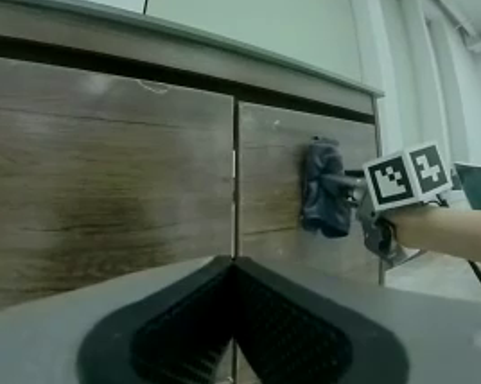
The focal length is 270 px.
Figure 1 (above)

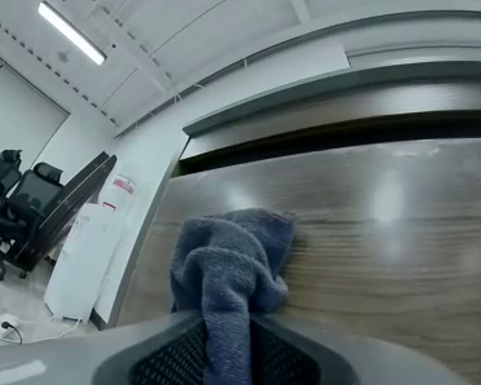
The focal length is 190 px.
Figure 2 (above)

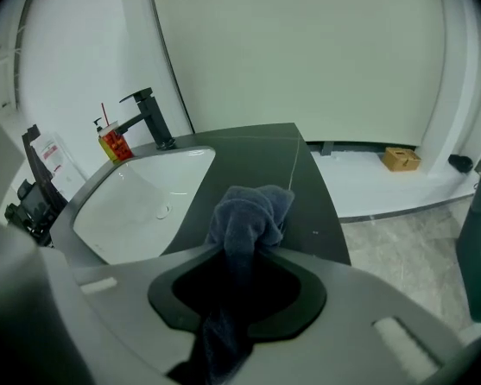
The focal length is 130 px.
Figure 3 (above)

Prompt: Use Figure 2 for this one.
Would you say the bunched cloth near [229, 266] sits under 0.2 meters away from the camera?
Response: Yes.

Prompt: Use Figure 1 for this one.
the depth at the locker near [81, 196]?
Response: 0.29 meters.

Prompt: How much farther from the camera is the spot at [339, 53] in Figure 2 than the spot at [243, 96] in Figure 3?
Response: 0.77 meters.

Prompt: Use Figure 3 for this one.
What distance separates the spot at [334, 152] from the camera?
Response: 0.66 meters.

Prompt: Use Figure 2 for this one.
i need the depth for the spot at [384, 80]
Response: 0.14 meters.

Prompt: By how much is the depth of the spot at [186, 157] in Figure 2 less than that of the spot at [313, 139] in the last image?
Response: 0.34 meters.

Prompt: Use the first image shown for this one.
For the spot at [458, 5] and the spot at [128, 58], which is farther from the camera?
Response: The spot at [458, 5].

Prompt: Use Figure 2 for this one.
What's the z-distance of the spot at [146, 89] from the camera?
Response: 2.53 meters.

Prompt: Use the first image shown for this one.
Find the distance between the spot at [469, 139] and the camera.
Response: 2.60 meters.

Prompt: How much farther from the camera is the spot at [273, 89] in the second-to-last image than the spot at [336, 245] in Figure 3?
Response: 0.10 meters.

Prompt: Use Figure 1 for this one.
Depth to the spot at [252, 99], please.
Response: 0.41 meters.

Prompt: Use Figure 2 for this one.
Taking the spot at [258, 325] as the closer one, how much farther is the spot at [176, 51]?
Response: 1.95 meters.

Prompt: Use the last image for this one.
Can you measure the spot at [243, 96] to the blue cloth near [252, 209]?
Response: 0.57 meters.

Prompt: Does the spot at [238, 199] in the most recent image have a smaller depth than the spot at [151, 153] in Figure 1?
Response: Yes.

